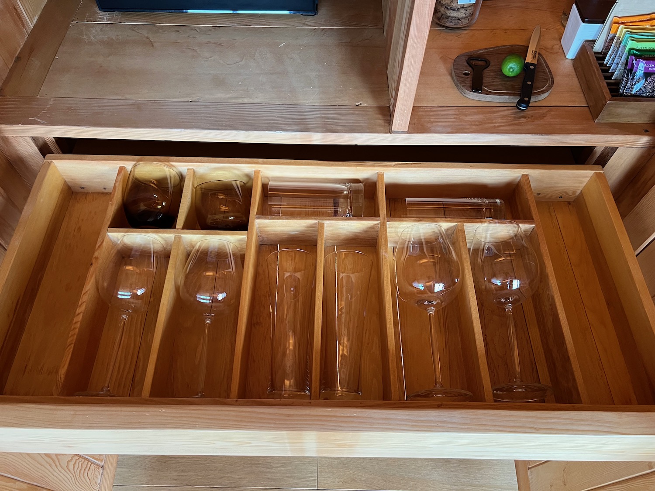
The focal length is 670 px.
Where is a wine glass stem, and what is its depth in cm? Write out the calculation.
Pixel: (435, 347)
Endpoints: (432, 308), (439, 387)
Apparent span = sqrt((439 - 432)**2 + (387 - 308)**2) = 79 px
True span ~ 9.7 cm
Depth = focal length * true span / apparent span = 670 * 9.7 / 79 = 82.3 cm
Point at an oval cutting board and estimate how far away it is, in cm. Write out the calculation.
Pixel: (496, 77)
Endpoints: (452, 72), (551, 78)
Apparent span = sqrt((551 - 452)**2 + (78 - 72)**2) = 99 px
True span ~ 13.9 cm
Depth = focal length * true span / apparent span = 670 * 13.9 / 99 = 94.1 cm
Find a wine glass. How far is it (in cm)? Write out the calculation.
Pixel: (508, 290)
Endpoints: (497, 220), (523, 400)
Apparent span = sqrt((523 - 497)**2 + (400 - 220)**2) = 182 px
True span ~ 23.1 cm
Depth = focal length * true span / apparent span = 670 * 23.1 / 182 = 85.0 cm
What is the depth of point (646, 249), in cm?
90.5
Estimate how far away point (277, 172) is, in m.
0.91
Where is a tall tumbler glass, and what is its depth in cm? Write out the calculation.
Pixel: (291, 321)
Endpoints: (289, 396), (291, 248)
Apparent span = sqrt((291 - 289)**2 + (396 - 248)**2) = 148 px
True span ~ 18.5 cm
Depth = focal length * true span / apparent span = 670 * 18.5 / 148 = 83.8 cm
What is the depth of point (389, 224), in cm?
86.6
